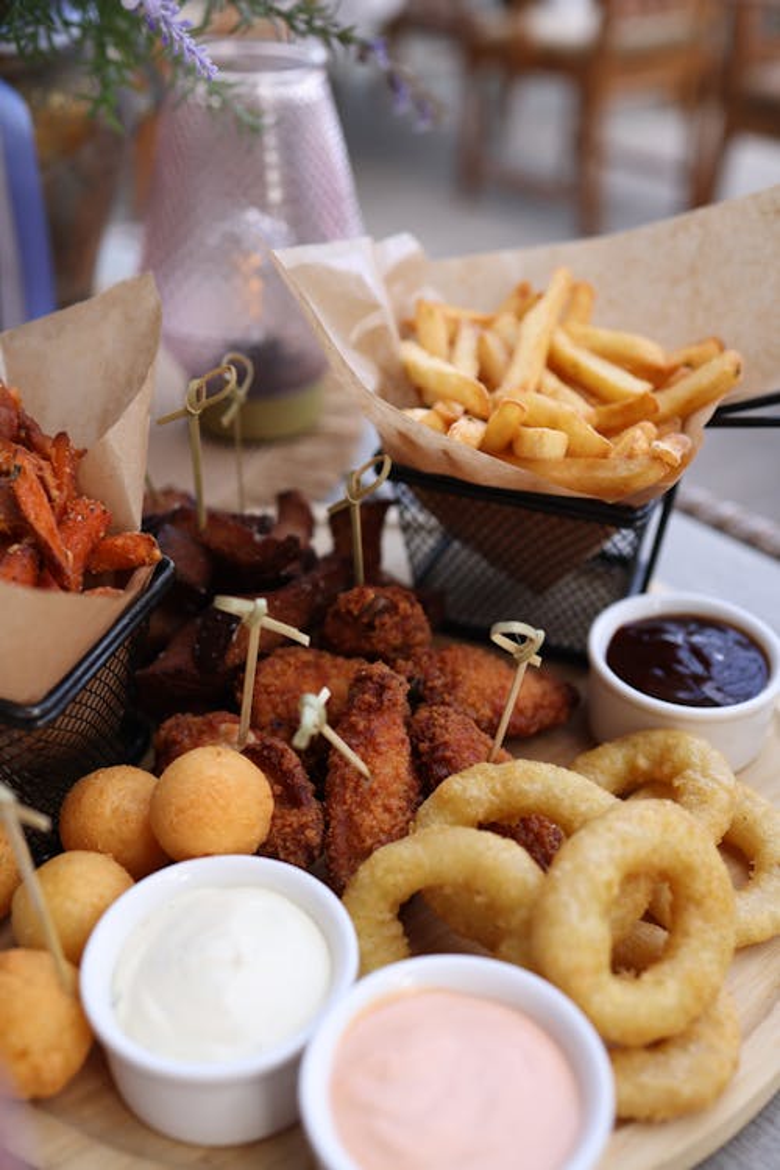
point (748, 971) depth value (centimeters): 50
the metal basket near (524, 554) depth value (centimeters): 62
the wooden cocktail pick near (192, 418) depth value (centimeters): 58
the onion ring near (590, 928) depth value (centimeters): 46
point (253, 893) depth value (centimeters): 48
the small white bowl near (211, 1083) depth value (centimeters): 44
